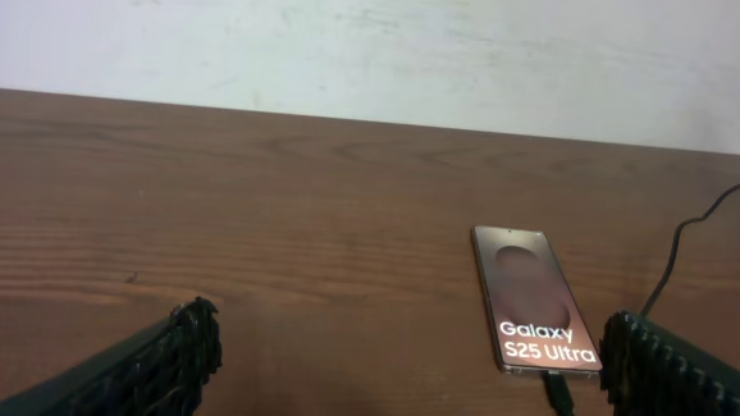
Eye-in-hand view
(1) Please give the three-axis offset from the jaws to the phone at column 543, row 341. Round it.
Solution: 4 inches to the right, 6 inches down and 6 inches forward.
